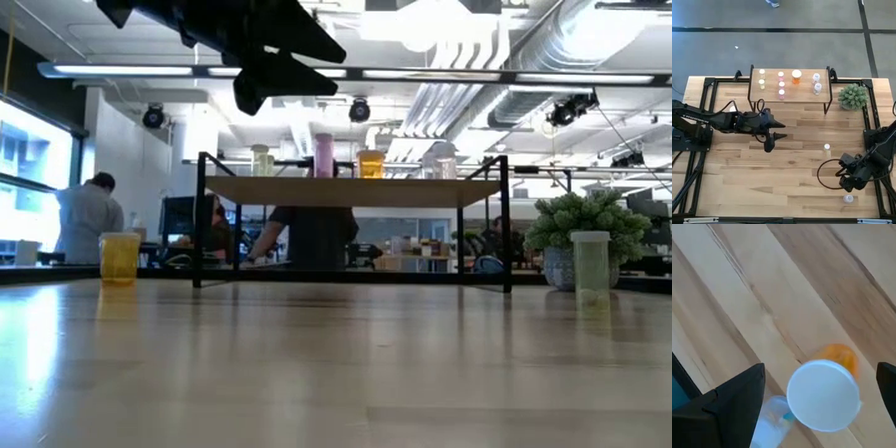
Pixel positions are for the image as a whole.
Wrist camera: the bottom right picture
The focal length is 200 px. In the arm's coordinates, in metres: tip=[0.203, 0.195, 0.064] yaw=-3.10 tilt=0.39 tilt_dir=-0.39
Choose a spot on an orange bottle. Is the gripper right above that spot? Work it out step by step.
Orange bottle: pixel (829, 387)
Spot straight below the gripper: (828, 365)
Gap right in the picture ≈ 0.000 m
Gap up in the picture ≈ -0.014 m
Picture right, in the arm's axes = (cos(yaw), sin(yaw)) = (cos(-3.10), sin(-3.10)) = (-0.999, -0.042)
Picture up, in the arm's axes = (-sin(yaw), cos(yaw)) = (0.042, -0.999)
Move = gap right * picture right + gap up * picture up = 0.000 * (-0.999, -0.042) + (-0.014) * (0.042, -0.999) = (-0.001, 0.014) m
Goal = tip + move = (0.203, 0.195) + (-0.001, 0.014) = (0.202, 0.209) m
Distance to move = sqrt((-0.001)^2 + 0.014^2) = 0.014 m
Lined up (within 0.02 m)? 0.014 < 0.02, so yes
